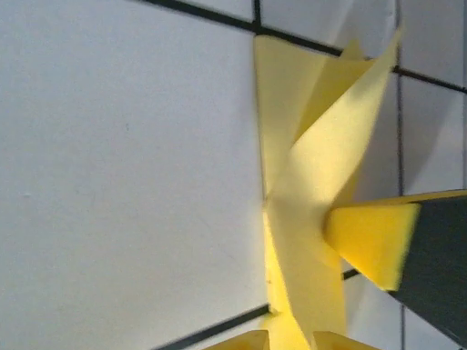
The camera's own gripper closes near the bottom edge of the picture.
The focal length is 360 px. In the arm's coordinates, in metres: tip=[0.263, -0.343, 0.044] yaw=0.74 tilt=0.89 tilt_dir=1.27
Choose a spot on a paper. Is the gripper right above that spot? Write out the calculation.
Paper: at (319, 101)
Spot straight below the gripper: (211, 317)
Offset right in the picture ≈ 0.050 m
Offset up in the picture ≈ 0.078 m
Picture right, in the arm's axes = (cos(yaw), sin(yaw)) = (cos(0.74), sin(0.74)) = (0.738, 0.674)
Picture up, in the arm's axes = (-sin(yaw), cos(yaw)) = (-0.674, 0.738)
Move = offset right × picture right + offset up × picture up = 0.050 × (0.738, 0.674) + 0.078 × (-0.674, 0.738) = (-0.016, 0.091) m
New position = tip + move = (0.263, -0.343) + (-0.016, 0.091) = (0.247, -0.252) m
Length of the move = √((-0.016)² + 0.091²) = 0.092 m
Lined up (within 0.02 m)? 0.092 ≥ 0.02, so no
